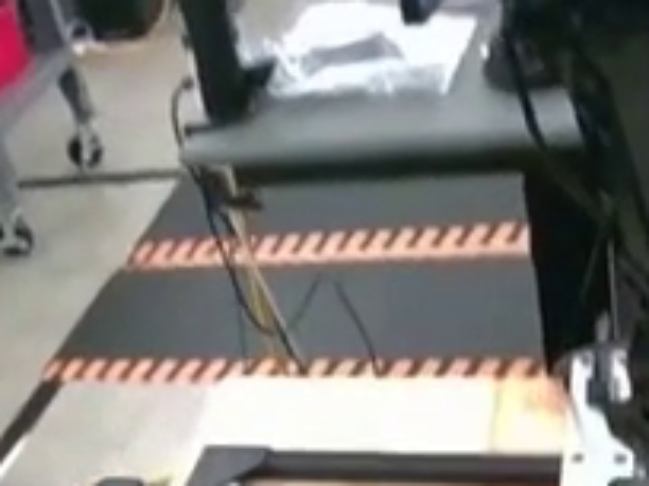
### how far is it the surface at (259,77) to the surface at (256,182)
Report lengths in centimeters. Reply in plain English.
Just about 13.2 centimeters.

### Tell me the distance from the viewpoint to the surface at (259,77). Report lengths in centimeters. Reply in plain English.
Roughly 115.5 centimeters from the viewpoint.

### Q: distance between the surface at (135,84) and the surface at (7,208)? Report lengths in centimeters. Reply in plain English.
It's about 121.3 centimeters.

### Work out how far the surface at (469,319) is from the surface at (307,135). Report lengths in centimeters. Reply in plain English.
About 135.4 centimeters.

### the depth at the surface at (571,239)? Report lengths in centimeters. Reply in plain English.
Roughly 102.8 centimeters from the viewpoint.

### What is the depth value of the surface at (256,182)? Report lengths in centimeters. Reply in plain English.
About 109.6 centimeters.

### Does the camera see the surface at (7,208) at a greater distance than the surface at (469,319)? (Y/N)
Y.

